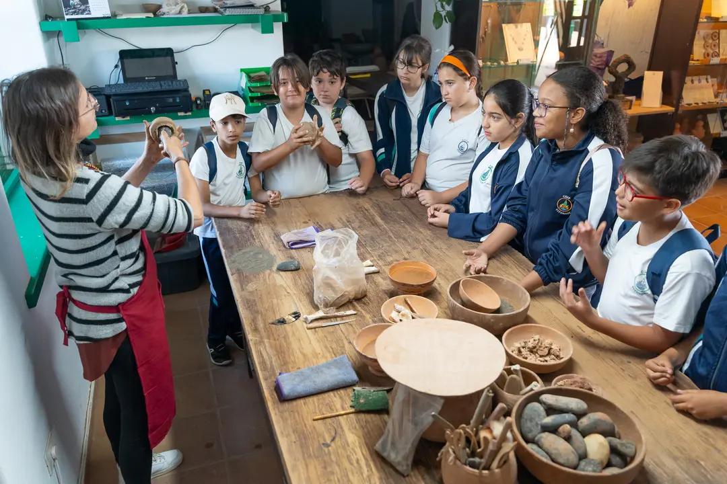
Is the plastic bag with powder more than 20 cm wide, edge to edge? Answer in JSON.
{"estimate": false}
What's the end-to-end length of the gray folded cloth in cm? Answer in JSON.
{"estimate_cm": 24}
Measure the plastic bag with powder for me, longest side. Use cm. Answer in JSON.
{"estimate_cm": 26}
